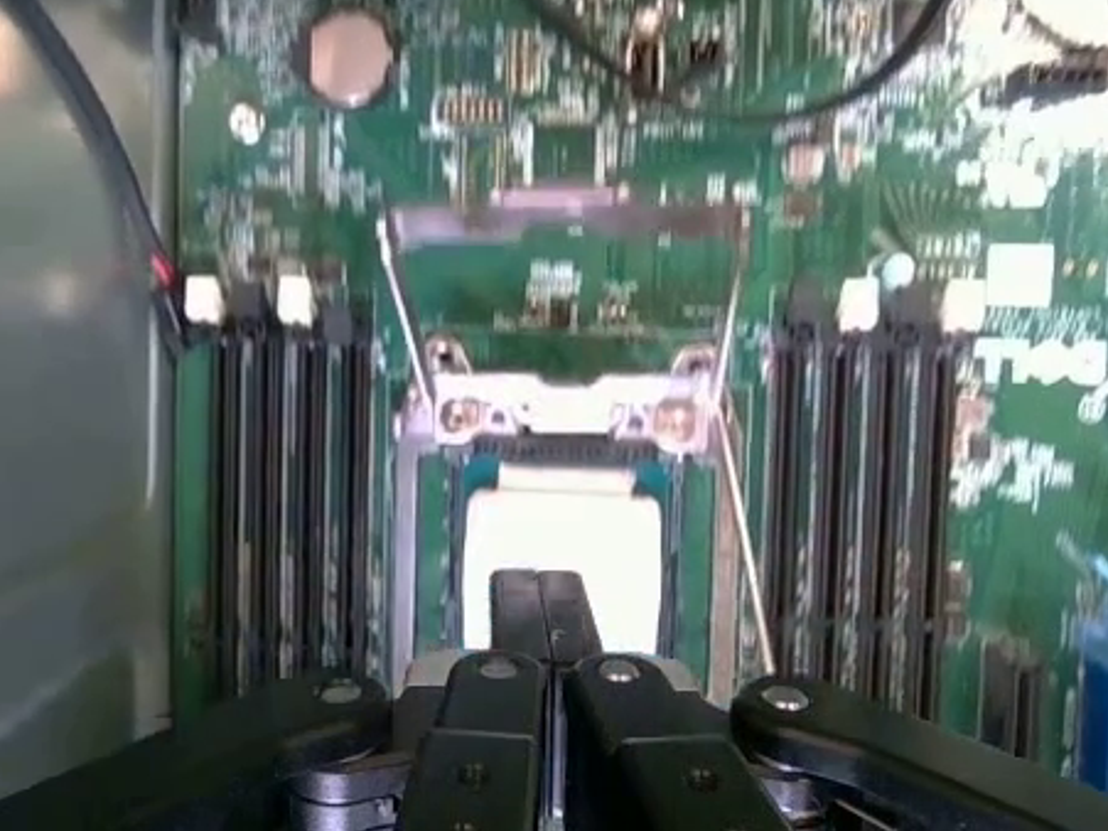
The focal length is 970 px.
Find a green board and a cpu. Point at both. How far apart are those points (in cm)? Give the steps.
Green board: pixel (836, 237), depth ~ 20.8 cm
Cpu: pixel (568, 517), depth ~ 21.0 cm
Difference in the image plane ~ 8.3 cm
Depth difference = 21.0 - 20.8 = 0.2 cm
Straight-line distance = sqrt(difference in the image plane**2 + depth difference**2) = sqrt(8.3**2 + 0.2**2) = 8.3 cm
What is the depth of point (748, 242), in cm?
21.0
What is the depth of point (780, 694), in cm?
10.7
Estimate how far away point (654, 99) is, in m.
0.193
